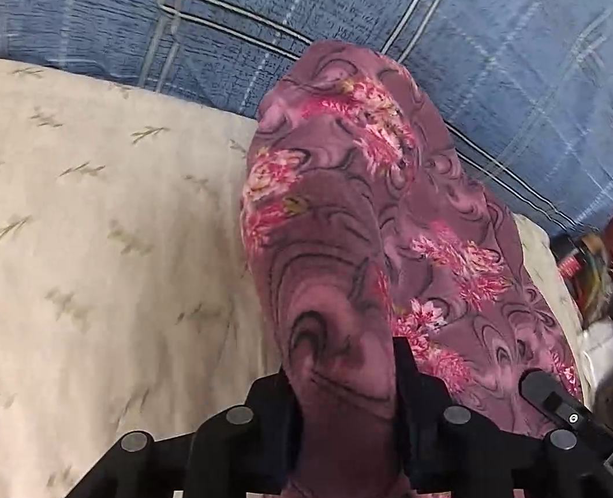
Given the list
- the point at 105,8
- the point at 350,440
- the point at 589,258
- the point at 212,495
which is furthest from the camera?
the point at 589,258

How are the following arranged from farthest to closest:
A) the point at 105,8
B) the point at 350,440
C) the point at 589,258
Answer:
1. the point at 589,258
2. the point at 105,8
3. the point at 350,440

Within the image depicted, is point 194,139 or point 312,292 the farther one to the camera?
point 194,139

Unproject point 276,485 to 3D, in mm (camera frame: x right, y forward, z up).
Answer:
(-8, 67, -53)

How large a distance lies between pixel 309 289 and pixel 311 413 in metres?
0.033

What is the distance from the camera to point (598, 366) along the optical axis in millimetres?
328

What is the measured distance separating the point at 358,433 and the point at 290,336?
0.103ft

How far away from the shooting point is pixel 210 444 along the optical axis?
0.227 ft

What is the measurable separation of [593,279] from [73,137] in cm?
59.0

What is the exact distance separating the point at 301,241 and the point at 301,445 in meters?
0.059

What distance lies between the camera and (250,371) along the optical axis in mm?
171

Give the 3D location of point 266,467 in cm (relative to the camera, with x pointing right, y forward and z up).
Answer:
(-1.0, 6.8, -4.8)

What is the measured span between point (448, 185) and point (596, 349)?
35.1 cm

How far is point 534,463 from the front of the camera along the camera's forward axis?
5.8 cm

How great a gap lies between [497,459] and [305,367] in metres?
0.052

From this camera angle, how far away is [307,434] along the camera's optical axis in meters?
0.084

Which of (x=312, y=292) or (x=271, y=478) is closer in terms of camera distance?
(x=271, y=478)

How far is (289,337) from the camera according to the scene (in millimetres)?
93

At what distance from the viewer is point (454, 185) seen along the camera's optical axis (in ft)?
0.723

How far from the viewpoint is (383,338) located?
9.3 centimetres

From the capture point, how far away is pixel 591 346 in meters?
0.335

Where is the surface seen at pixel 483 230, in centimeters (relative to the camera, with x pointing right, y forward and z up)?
(11.8, 21.6, 1.3)

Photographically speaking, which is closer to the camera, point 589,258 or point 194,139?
point 194,139
